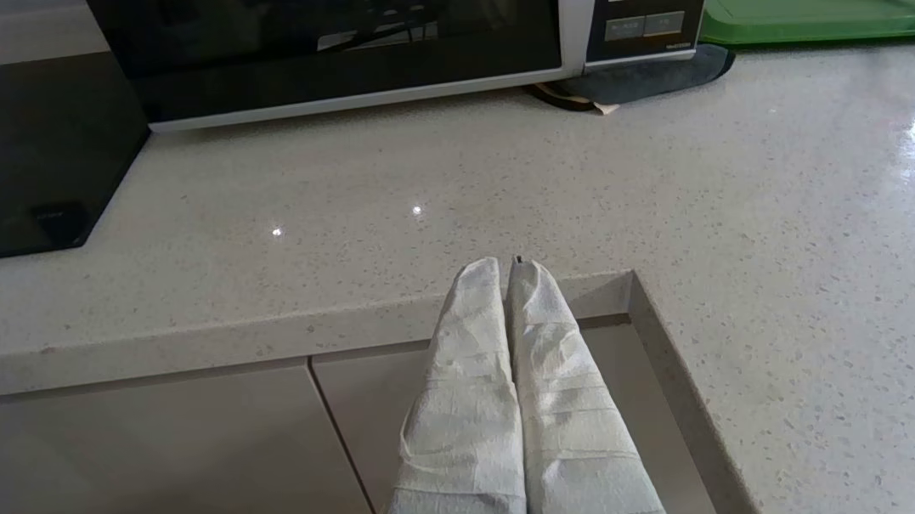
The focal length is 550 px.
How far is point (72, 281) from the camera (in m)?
0.404
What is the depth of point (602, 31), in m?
0.447
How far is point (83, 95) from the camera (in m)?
0.575
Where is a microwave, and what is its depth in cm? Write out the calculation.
Pixel: (228, 60)
Edges: (120, 65), (613, 65)
Size in the image = 613 - 120 = 493 px
True size ≈ 40.7 cm
Depth = focal length * true size / size in the image = 550 * 40.7 / 493 = 45.4 cm
